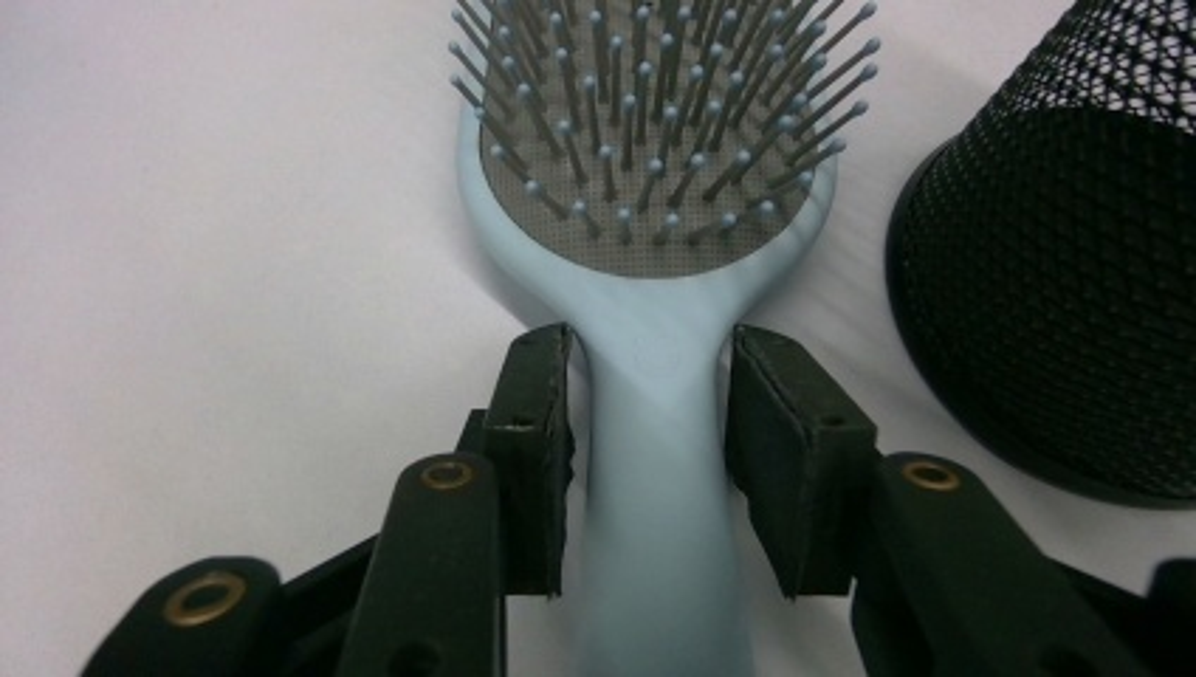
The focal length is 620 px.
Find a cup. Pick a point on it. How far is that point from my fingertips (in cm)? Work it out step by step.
Where the fingertips would meet: pixel (645, 373), depth ≈ 11.2 cm
Cup: pixel (1073, 283), depth ≈ 8.2 cm
Forward = object depth − fingertip depth = 8.2 − 11.2 = -3.0 cm
Right of the fingertips ≈ 5.5 cm
Down from the fingertips ≈ -1.4 cm
Straight-line distance = √(forward² + right² + down²) = √((-3.0)² + 5.5² + (-1.4)²) = 6.4 cm
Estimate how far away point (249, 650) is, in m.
0.048
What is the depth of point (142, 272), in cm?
12.2
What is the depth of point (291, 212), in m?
0.128
